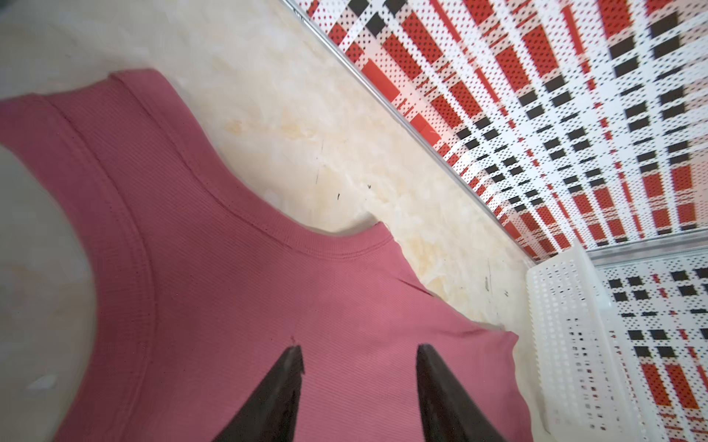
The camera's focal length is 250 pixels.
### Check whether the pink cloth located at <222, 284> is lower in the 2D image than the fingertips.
no

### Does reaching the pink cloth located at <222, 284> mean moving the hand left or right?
left

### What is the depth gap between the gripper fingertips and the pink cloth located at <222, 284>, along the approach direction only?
approximately 53 mm

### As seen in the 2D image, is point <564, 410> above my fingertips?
no

